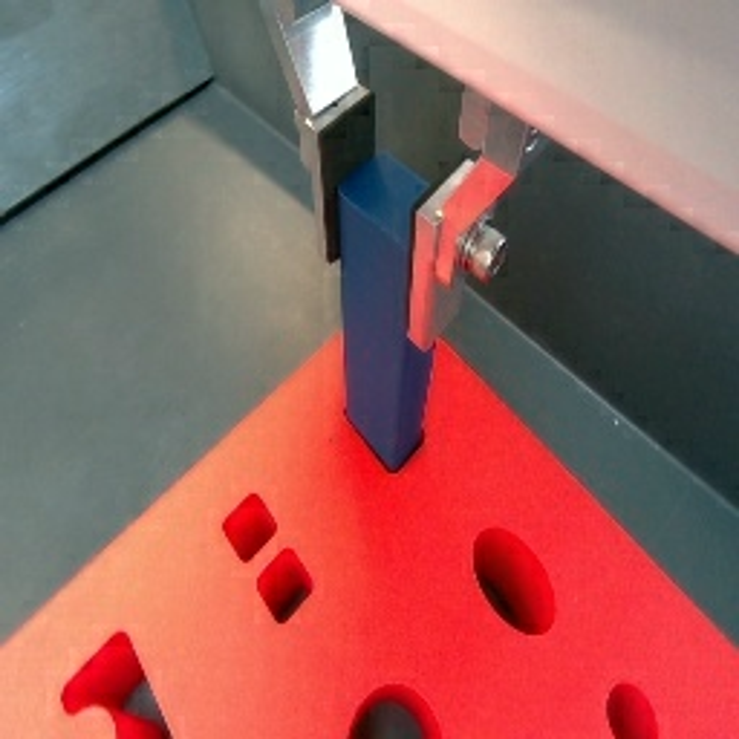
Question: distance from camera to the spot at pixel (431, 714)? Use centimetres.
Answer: 16.4 centimetres

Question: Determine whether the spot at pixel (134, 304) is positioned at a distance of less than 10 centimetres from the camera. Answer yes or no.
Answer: no

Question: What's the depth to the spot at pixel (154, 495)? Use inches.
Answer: 9.8 inches

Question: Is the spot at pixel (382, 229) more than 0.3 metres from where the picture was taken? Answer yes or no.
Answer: no

